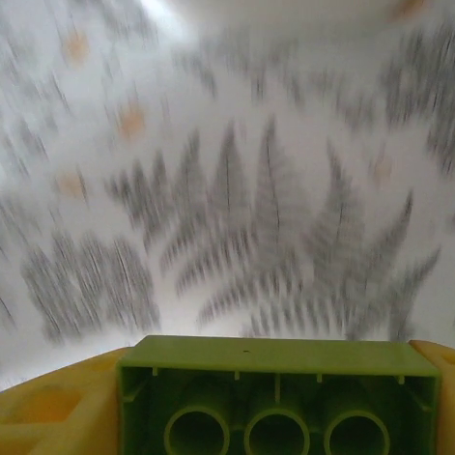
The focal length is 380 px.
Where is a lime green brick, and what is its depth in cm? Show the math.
Position in the image: (201, 396)
Opposite edges: (120, 395), (438, 395)
Size in the image = 438 − 120 = 318 px
True size ≈ 6.3 cm
Distance from the camera = focal length × true size / size in the image = 380 × 6.3 / 318 = 7.5 cm
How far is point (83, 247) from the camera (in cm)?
18.3
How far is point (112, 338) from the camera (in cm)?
17.3
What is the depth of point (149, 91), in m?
0.193
